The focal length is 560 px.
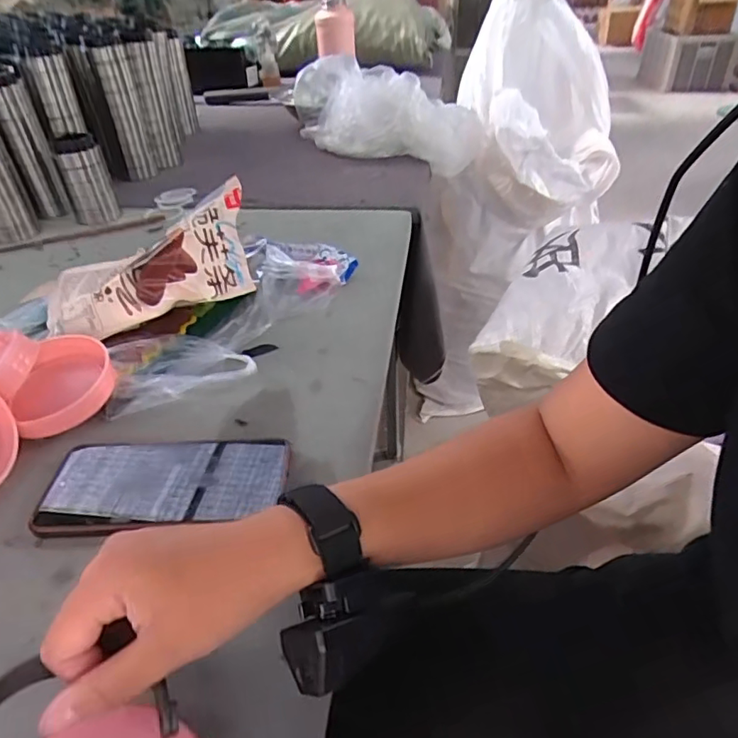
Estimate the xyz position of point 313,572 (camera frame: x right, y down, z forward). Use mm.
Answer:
(-28, 102, 278)

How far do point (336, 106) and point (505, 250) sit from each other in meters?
0.51

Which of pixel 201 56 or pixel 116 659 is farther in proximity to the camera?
pixel 201 56

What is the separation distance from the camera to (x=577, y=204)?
1.12 metres

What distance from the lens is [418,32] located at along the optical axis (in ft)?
4.98

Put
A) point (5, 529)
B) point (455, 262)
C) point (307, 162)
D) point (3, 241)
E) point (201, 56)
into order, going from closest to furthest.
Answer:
1. point (5, 529)
2. point (3, 241)
3. point (307, 162)
4. point (455, 262)
5. point (201, 56)

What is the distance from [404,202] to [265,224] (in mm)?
199

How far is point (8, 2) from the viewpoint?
209.5 cm

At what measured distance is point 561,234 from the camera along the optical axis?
0.71m

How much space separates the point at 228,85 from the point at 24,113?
0.66 meters

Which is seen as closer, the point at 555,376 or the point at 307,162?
the point at 555,376

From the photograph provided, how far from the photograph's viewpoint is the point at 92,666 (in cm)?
24.0

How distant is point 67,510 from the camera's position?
375 mm

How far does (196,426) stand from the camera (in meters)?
0.46

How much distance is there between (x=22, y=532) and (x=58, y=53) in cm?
74.6

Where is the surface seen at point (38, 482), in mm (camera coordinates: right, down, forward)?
(-242, 83, 407)

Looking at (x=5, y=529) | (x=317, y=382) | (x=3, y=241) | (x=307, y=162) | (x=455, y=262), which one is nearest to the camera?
(x=5, y=529)

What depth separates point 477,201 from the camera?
120.1cm

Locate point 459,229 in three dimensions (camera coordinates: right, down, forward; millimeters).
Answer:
(200, -308, 1227)

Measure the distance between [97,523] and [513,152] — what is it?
3.109 ft

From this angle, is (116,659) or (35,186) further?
(35,186)

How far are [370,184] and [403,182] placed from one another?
0.165 feet

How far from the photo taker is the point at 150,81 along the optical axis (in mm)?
886
